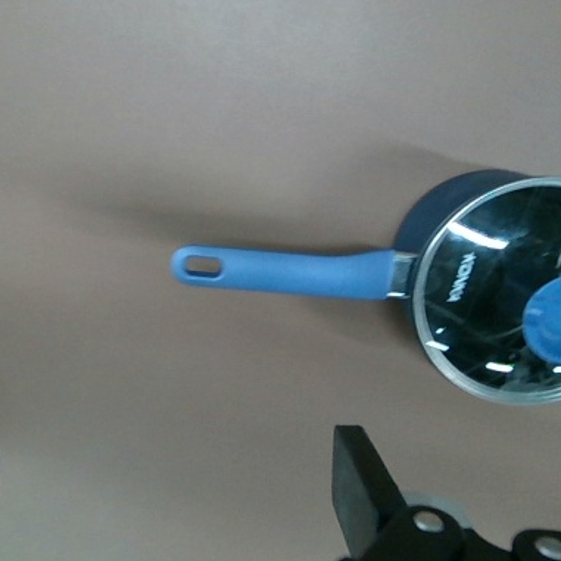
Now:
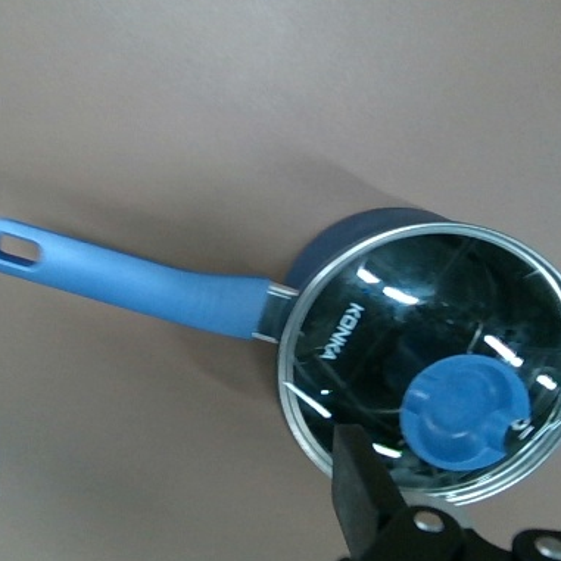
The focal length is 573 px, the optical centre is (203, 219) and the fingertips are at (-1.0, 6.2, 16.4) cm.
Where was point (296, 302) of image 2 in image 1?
[420, 264]
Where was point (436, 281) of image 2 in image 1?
[527, 226]
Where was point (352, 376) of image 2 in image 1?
[468, 313]
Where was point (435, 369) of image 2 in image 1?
[543, 291]
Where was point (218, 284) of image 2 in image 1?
[355, 261]
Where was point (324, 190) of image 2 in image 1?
[412, 169]
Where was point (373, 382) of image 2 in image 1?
[488, 313]
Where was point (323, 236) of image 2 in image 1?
[420, 205]
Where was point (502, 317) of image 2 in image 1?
out of view
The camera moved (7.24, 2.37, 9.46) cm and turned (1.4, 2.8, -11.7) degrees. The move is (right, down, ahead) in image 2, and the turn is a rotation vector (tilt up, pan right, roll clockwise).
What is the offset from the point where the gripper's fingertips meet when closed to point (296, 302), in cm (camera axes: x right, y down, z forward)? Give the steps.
Match in image 1: (420, 264)
Lens distortion: small
With the camera's turn undone = (420, 264) rotated by (-1.4, -2.8, 11.7) degrees = (375, 317)
Parallax in x = 375 - 296 = 79 px
Pixels from centre = 375 - 203 = 172 px
Depth = (focal length × move right - pixels from centre × move ahead) / parallax = (573 × 7.24 - 172 × 9.46) / 79 = (4148.52 - 1627.12) / 79 = 2521.4 / 79 = 31.9 cm
Right of the camera = (x - centre x) × depth / focal length = (296 - 203) × 31.9 / 573 = 5.2 cm
Down from the camera = (y - centre y) × depth / focal length = (302 - 219) × 31.9 / 573 = 4.6 cm
Offset = (right, down, depth) - fingertips = (5.2, 4.6, 31.9) - (-1.0, 6.2, 16.4) = (6.2, -1.6, 15.5) cm
Is that point where the fingertips would close? no
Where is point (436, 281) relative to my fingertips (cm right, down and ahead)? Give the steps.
Match in image 1: (527, 226)
Lens distortion: small
With the camera's turn undone = (527, 226) rotated by (-1.4, -2.8, 11.7) degrees = (482, 301)
Parallax in x = 482 - 436 = 46 px
Pixels from centre = 482 - 203 = 279 px
Depth = (focal length × move right - pixels from centre × move ahead) / parallax = (573 × 7.24 - 279 × 9.46) / 46 = (4148.52 - 2639.34) / 46 = 1509.18 / 46 = 32.8 cm
Right of the camera = (x - centre x) × depth / focal length = (436 - 203) × 32.8 / 573 = 13.3 cm
Down from the camera = (y - centre y) × depth / focal length = (281 - 219) × 32.8 / 573 = 3.5 cm
Offset = (right, down, depth) - fingertips = (13.3, 3.5, 32.8) - (-1.0, 6.2, 16.4) = (14.3, -2.7, 16.4) cm
Is that point where the fingertips would close? no
